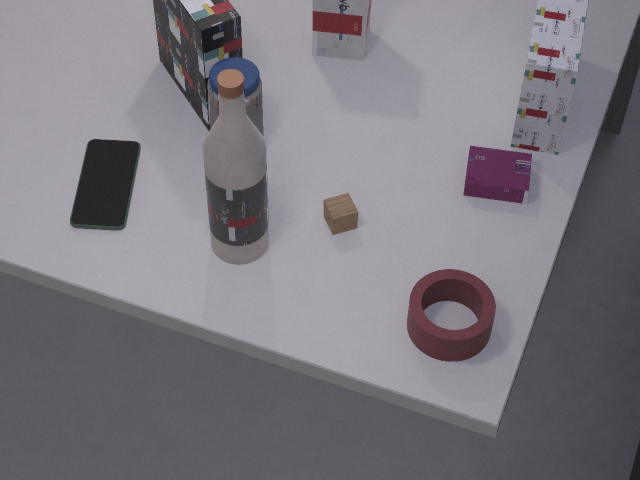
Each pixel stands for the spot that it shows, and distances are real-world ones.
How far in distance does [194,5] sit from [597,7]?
0.66m

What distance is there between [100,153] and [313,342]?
0.42 metres

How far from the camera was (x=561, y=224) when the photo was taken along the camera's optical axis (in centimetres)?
173.1

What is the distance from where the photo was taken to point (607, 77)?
1.90 metres

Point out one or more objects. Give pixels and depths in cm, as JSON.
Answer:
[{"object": "box", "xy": [498, 174], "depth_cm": 174.5}]

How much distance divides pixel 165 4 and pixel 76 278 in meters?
0.40

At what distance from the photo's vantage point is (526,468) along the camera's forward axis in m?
2.24

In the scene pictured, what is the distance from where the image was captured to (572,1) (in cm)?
175.8

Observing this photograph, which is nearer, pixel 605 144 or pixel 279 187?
pixel 279 187

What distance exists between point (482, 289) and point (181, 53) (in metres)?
0.54

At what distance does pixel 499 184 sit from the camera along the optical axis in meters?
1.74

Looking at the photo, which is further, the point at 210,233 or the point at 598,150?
the point at 598,150

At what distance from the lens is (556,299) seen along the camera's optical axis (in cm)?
246.1

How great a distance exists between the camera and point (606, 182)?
8.660 feet

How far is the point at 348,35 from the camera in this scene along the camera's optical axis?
6.160ft

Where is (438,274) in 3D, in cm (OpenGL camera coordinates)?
(14.7, -4.3, -161.9)

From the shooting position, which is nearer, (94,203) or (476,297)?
(476,297)

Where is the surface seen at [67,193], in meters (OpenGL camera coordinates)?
(-0.339, 0.062, -1.753)
